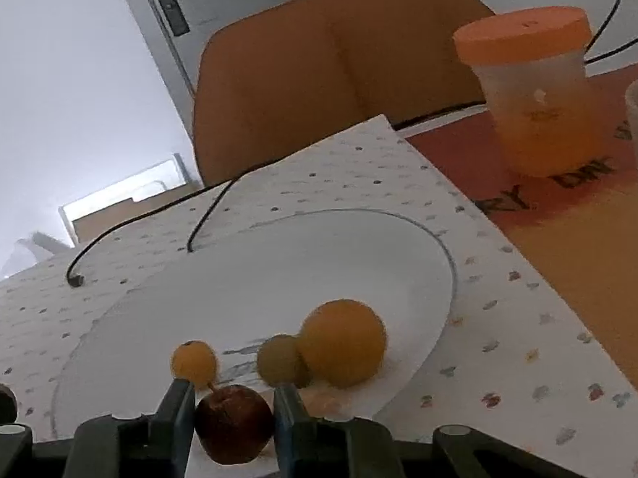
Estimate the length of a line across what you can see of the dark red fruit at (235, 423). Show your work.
Physical span ≈ 1.8 cm
Edges: (201, 441), (269, 407)
Span in the image = sqrt((269 - 201)^2 + (441 - 407)^2) = 76 px
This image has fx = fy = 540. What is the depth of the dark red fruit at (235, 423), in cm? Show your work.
Distance = focal length * physical span / span in the image = 540 * 1.8 / 76 = 12.8 cm
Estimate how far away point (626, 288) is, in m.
0.211
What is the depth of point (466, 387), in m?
0.207
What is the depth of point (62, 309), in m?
0.454
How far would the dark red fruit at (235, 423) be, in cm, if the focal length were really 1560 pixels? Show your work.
Distance = focal length * physical span / span in the image = 1560 * 1.8 / 76 = 36.9 cm
